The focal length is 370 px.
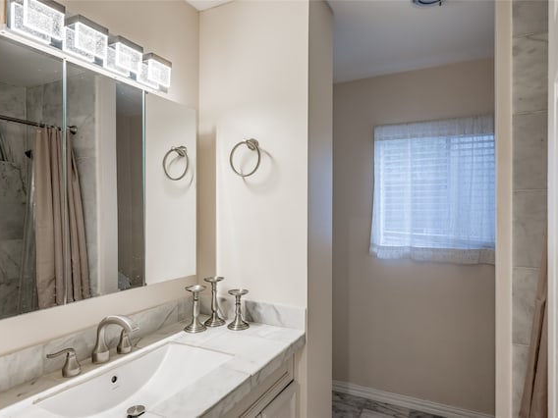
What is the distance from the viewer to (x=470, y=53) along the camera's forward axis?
2465mm

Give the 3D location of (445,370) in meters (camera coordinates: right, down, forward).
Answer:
(1.18, 1.15, 2.64)

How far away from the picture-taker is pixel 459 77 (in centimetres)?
260

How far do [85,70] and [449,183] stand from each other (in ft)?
7.59

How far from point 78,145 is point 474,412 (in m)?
2.90

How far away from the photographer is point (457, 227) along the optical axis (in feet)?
8.48

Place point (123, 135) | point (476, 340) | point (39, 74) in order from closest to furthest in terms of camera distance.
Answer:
point (39, 74) → point (123, 135) → point (476, 340)

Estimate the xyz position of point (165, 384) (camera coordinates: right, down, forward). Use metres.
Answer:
(-0.43, 0.66, 1.39)

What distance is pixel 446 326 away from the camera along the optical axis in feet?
8.63

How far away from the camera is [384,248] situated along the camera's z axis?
2806 millimetres

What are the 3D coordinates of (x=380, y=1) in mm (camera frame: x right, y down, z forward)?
(510, -1043, 1864)

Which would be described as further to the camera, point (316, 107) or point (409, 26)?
point (409, 26)

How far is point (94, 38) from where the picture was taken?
1.38m

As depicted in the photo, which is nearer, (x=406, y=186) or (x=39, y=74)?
(x=39, y=74)

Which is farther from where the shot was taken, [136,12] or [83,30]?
[136,12]

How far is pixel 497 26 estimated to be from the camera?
5.25ft

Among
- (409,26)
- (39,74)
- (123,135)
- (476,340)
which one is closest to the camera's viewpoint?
(39,74)

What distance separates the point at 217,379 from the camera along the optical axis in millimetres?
1212

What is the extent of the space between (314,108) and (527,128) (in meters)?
0.89

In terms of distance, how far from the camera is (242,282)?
1851mm

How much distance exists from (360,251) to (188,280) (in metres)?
1.49

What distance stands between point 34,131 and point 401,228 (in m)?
2.35

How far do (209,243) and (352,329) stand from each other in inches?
61.5
